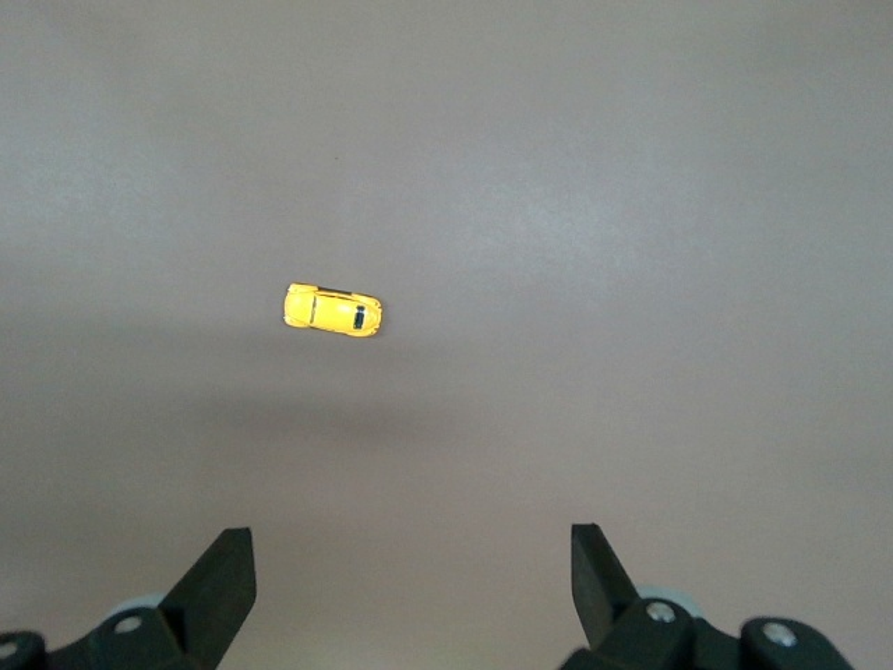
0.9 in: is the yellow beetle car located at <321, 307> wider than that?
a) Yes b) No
a) Yes
